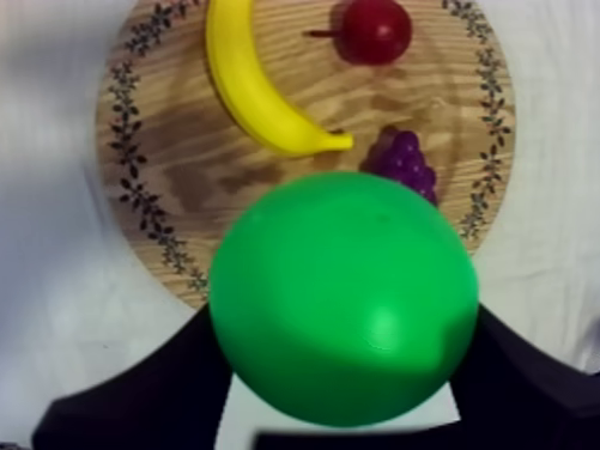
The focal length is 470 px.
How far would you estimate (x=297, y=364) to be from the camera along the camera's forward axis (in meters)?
0.10

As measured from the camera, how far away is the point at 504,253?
40.2cm

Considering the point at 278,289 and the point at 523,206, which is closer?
the point at 278,289

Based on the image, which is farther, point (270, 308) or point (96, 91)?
point (96, 91)

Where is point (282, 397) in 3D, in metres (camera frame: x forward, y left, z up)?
(0.104, 0.005, -0.041)

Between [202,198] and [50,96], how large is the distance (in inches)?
5.83

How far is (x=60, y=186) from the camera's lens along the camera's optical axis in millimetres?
328

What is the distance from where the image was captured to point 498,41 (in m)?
0.36

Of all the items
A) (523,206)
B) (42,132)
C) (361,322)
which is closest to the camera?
(361,322)

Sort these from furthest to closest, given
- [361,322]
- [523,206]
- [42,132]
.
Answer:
[523,206] → [42,132] → [361,322]

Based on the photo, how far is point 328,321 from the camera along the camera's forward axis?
9.7 centimetres

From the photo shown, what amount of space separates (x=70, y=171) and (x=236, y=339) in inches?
11.17

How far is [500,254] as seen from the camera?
0.40m

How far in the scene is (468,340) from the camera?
10.8 cm

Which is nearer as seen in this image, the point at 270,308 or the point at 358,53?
the point at 270,308

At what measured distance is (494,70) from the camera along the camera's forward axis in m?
0.35

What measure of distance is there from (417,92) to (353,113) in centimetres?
5.5

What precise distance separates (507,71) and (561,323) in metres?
0.27

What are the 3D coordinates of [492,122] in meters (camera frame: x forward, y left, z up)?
(0.362, -0.162, 0.088)

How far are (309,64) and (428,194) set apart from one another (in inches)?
5.23

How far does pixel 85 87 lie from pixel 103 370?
0.762ft

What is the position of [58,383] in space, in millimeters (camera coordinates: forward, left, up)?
(355, 218, -140)

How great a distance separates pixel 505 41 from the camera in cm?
36.6
